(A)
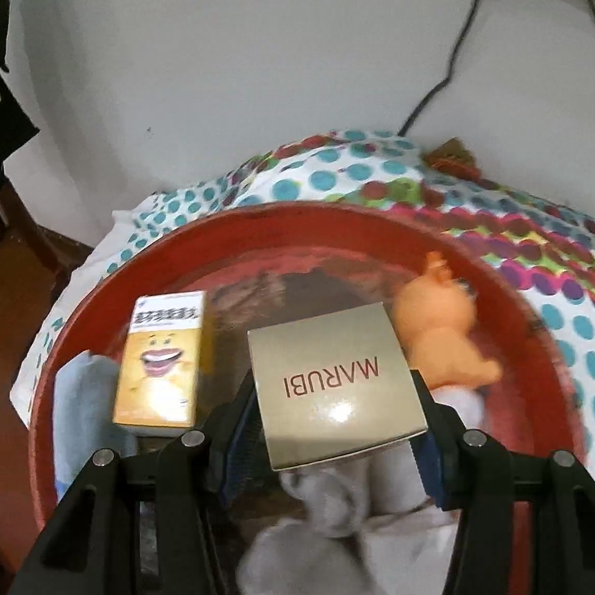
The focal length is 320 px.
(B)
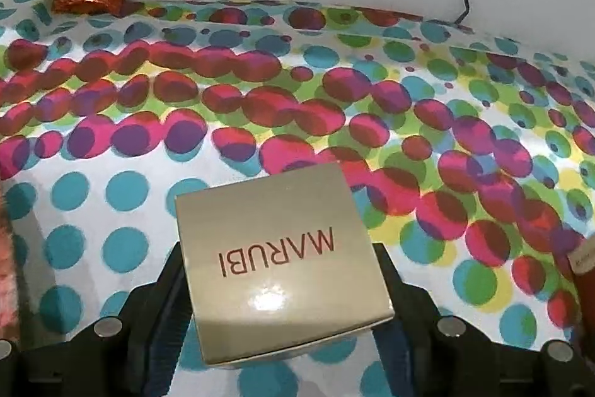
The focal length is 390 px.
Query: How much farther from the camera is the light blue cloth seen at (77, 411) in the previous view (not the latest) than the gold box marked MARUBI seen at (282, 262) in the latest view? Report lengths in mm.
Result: 37 mm
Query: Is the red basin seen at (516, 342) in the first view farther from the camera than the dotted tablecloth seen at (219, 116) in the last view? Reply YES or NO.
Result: NO
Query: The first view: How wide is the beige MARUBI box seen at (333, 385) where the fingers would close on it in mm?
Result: About 43 mm
